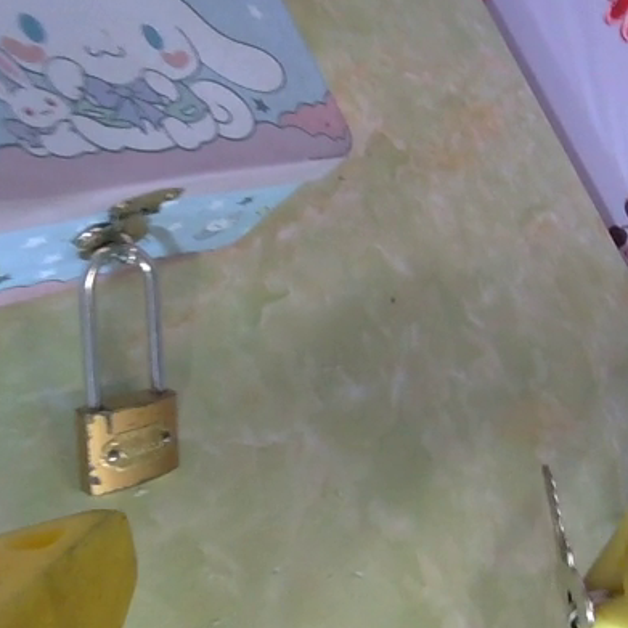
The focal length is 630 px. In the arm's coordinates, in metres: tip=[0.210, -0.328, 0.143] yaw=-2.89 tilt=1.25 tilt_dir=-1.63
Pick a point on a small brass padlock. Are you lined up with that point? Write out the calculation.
Small brass padlock: at (126, 439)
Where the gripper would land if it went straight down: (65, 607)
Offset right in the image ≈ -0.002 m
Offset up in the image ≈ 0.044 m
Image right, in the arm's axes = (cos(yaw), sin(yaw)) = (cos(-2.89), sin(-2.89)) = (-0.969, -0.249)
Image up, in the arm's axes = (-sin(yaw), cos(yaw)) = (0.249, -0.969)
Move = offset right × image right + offset up × image up = -0.002 × (-0.969, -0.249) + 0.044 × (0.249, -0.969) = (0.013, -0.042) m
Target = tip + move = (0.210, -0.328) + (0.013, -0.042) = (0.223, -0.370) m
Length of the move = √(0.013² + (-0.042)²) = 0.044 m
Lined up (within 0.02 m)? 0.044 ≥ 0.02, so no
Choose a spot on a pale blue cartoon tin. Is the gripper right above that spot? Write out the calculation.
Pale blue cartoon tin: at (66, 50)
Where the gripper would land if it went straight down: (65, 607)
Offset right in the image ≈ -0.062 m
Offset up in the image ≈ 0.111 m
Image right, in the arm's axes = (cos(yaw), sin(yaw)) = (cos(-2.89), sin(-2.89)) = (-0.969, -0.249)
Image up, in the arm's axes = (-sin(yaw), cos(yaw)) = (0.249, -0.969)
Move = offset right × image right + offset up × image up = -0.062 × (-0.969, -0.249) + 0.111 × (0.249, -0.969) = (0.088, -0.092) m
Target = tip + move = (0.210, -0.328) + (0.088, -0.092) = (0.298, -0.420) m
Length of the move = √(0.088² + (-0.092)²) = 0.127 m
Lined up (within 0.02 m)? 0.127 ≥ 0.02, so no
